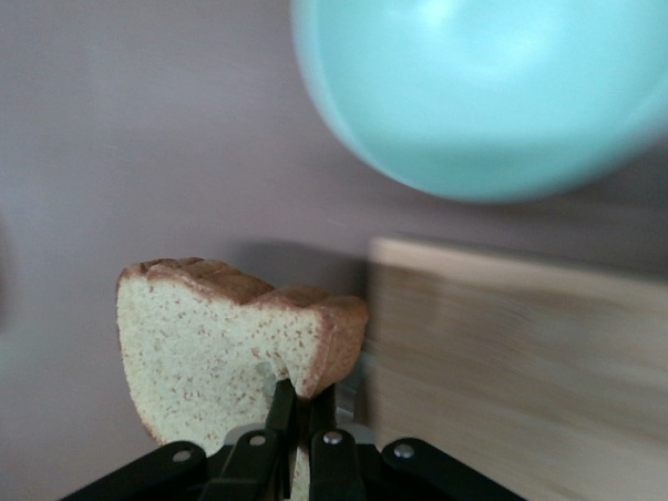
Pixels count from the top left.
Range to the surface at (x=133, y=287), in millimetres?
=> Around 198 mm
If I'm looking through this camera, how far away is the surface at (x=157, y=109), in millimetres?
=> Around 295 mm
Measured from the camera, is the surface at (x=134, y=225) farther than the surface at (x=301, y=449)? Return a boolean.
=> True
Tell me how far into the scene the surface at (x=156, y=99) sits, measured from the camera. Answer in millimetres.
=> Around 293 mm
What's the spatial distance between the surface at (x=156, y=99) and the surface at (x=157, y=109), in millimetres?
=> Around 7 mm
